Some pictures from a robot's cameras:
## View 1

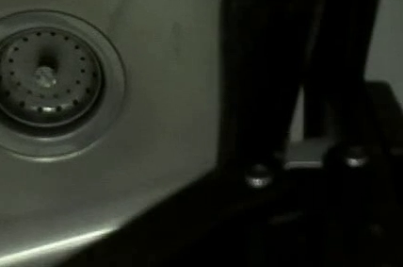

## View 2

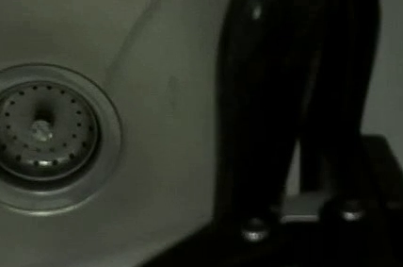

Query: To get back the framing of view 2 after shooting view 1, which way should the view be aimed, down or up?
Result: up
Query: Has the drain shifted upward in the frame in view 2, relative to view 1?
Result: no
